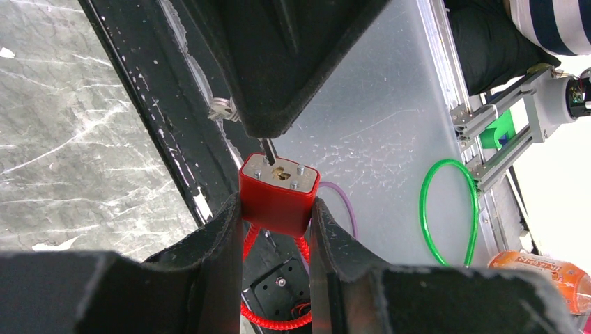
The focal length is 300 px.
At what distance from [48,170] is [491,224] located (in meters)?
0.79

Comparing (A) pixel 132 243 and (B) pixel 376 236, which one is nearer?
(A) pixel 132 243

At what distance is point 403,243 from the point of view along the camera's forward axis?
51.3 centimetres

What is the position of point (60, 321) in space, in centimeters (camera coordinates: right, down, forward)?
(-2.4, 1.5, 3.0)

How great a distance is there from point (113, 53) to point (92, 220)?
0.17 meters

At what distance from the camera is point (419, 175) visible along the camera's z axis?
0.54 metres

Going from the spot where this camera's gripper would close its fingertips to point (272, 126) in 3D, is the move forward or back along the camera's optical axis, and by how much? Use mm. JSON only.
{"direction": "back", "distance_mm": 48}

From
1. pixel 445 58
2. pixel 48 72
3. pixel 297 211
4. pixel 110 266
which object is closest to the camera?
pixel 110 266

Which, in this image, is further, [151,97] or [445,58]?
[445,58]

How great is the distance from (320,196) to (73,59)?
12.57 inches

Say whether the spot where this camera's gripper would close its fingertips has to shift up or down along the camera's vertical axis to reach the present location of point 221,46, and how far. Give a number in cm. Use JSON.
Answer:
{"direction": "up", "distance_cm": 5.2}

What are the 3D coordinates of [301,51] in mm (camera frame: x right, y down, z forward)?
(2, -31, 80)

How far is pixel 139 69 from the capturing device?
313 mm

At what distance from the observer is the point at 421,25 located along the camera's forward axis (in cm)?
54.8

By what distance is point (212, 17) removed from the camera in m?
0.08

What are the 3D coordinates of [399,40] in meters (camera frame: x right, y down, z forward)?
(0.181, -0.223, 0.516)

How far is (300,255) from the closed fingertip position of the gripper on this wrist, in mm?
278

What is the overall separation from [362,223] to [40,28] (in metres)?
0.44

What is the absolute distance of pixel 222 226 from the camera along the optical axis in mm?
101

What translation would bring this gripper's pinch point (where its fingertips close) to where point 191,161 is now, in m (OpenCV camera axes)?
(-0.111, -0.025, 0.191)

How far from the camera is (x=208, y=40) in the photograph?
0.269 feet

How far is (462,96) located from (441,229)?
0.914ft

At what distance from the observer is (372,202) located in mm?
479

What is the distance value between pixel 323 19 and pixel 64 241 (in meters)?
0.32

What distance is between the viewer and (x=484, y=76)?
2.403 feet

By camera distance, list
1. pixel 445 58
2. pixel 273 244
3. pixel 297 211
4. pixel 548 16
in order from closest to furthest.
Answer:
pixel 297 211 < pixel 273 244 < pixel 445 58 < pixel 548 16

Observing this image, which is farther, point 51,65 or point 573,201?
point 573,201
